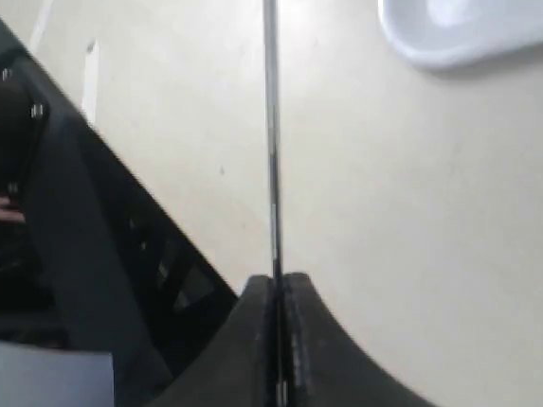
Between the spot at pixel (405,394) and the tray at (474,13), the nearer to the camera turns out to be the spot at pixel (405,394).
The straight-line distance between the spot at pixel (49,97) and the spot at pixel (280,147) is 25 centimetres.
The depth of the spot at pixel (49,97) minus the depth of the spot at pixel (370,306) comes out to 18 centimetres.
